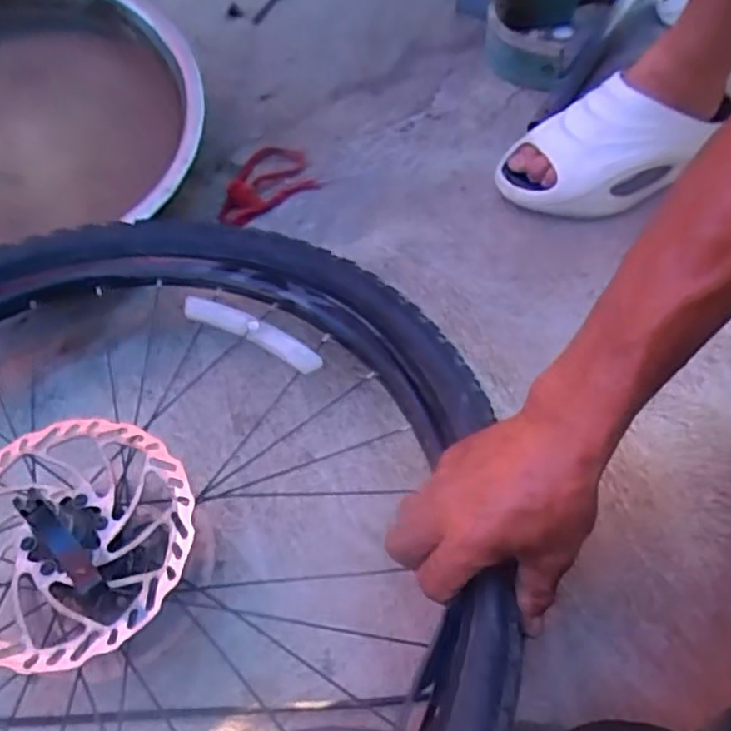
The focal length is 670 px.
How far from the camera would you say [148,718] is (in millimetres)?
482

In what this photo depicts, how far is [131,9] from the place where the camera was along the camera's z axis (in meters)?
0.752

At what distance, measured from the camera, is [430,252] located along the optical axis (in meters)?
0.688

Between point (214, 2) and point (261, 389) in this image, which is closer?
point (261, 389)

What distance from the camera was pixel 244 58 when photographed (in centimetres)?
84.2

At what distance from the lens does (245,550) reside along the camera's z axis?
1.778 feet

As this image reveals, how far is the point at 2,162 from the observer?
738mm

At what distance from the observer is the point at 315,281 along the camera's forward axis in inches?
22.21

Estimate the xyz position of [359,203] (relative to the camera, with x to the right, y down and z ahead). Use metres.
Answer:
(-0.007, -0.180, 0.745)

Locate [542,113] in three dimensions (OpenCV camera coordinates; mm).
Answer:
(203, -289, 767)

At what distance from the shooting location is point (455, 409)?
0.480 m

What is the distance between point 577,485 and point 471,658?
0.374ft

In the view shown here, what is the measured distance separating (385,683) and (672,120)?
583 millimetres

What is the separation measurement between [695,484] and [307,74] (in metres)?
0.665

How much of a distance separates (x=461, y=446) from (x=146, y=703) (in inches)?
11.91

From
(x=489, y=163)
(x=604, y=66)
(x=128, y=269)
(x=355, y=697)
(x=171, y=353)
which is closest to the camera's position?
(x=355, y=697)

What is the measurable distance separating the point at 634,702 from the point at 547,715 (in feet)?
0.218

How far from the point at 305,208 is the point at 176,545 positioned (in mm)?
446

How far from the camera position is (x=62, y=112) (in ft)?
2.503

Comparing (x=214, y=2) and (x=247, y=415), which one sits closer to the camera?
(x=247, y=415)

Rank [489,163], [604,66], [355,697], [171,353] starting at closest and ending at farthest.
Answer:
[355,697] < [171,353] < [489,163] < [604,66]

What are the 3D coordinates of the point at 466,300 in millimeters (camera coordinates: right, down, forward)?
(100, -64, 659)
